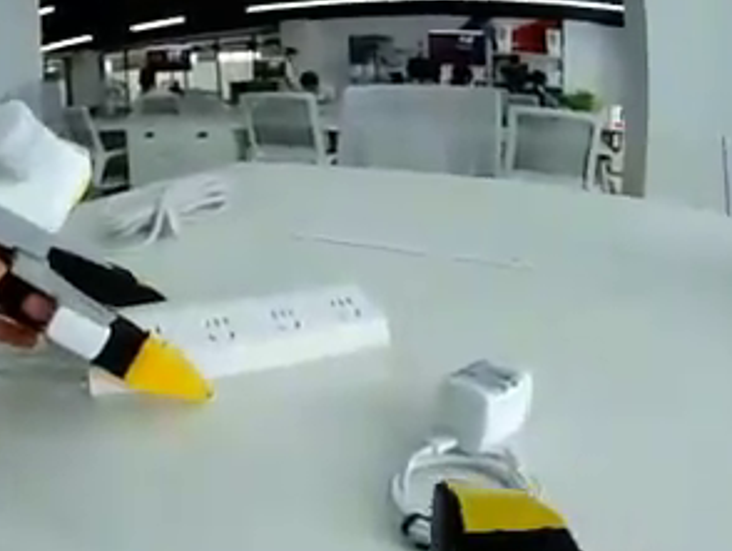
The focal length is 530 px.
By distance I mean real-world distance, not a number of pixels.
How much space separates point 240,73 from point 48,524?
5291 millimetres

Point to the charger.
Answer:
[489, 405]

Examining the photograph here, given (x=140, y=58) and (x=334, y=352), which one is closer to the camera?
(x=334, y=352)

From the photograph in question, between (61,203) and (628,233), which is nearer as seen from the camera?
(61,203)

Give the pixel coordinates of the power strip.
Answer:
(272, 330)

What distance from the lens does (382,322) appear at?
0.37m

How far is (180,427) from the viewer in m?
0.27

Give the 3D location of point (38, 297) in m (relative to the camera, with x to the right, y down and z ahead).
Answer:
(-0.173, 0.013, 0.242)

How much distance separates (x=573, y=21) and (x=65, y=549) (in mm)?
5914

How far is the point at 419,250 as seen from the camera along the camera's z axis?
608 mm

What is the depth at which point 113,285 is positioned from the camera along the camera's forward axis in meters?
0.35

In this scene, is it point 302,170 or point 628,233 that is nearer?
point 628,233

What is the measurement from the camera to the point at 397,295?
0.47m

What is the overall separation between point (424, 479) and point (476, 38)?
5.39 m

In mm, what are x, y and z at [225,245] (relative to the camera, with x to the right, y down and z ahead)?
(-163, -35, 596)

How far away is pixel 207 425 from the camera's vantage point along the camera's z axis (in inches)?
10.82

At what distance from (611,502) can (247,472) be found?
0.611ft

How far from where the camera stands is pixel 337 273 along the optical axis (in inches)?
20.59

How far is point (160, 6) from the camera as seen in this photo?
453.4cm
